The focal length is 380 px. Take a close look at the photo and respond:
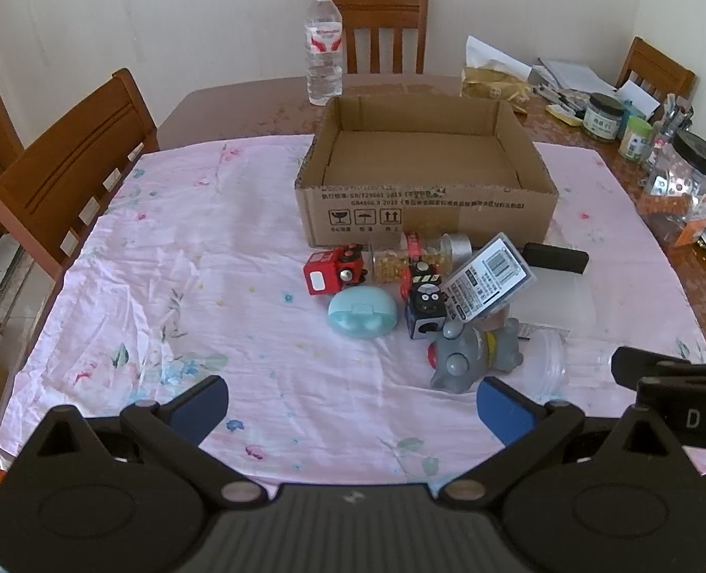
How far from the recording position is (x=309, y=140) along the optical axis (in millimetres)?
527

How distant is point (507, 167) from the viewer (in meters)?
0.452

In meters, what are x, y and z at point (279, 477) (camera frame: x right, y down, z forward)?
(-0.053, 0.138, 0.247)

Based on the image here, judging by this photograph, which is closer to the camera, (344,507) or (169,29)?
(344,507)

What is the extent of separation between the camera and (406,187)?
325mm

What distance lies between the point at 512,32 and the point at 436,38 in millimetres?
309

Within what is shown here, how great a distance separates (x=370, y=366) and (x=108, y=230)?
38.1cm

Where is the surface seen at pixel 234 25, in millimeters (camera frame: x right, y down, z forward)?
(-436, -964, 1115)

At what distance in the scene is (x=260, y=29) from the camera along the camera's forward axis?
1.138 metres

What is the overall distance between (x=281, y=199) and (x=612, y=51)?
1.627 m

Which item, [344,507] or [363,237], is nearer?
[344,507]

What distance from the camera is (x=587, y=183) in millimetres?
465

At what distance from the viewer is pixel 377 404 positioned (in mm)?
283

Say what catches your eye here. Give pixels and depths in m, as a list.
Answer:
- red toy (333, 271): 0.323 m
- pink-clothed bench (179, 278): 0.366 m
- empty cardboard box (424, 217): 0.349 m

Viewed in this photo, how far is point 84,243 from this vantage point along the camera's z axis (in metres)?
0.423

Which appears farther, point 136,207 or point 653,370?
point 136,207

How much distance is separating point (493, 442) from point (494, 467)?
0.223 metres

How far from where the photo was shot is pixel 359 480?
0.805 ft
